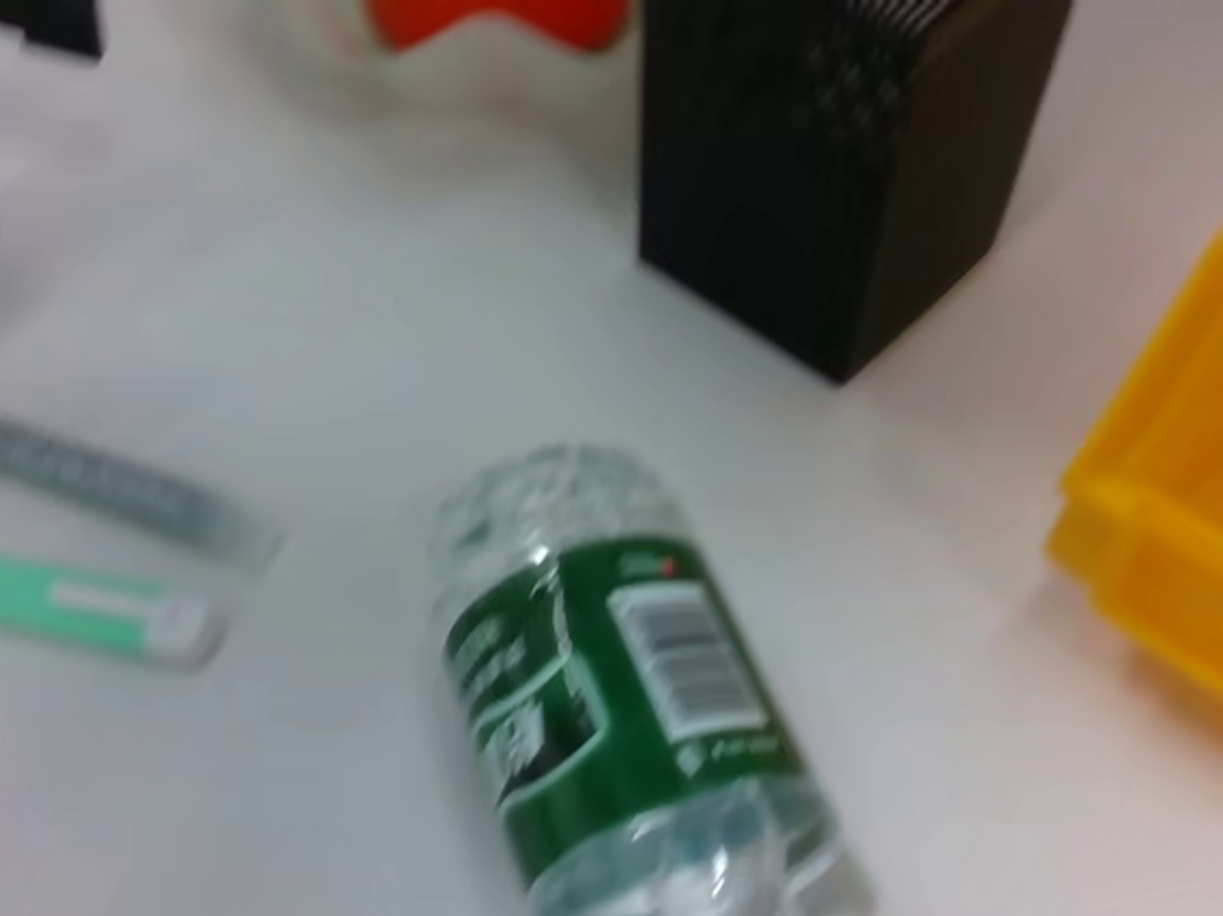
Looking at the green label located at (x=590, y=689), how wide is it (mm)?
approx. 54 mm
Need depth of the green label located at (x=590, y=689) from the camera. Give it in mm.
approx. 233 mm
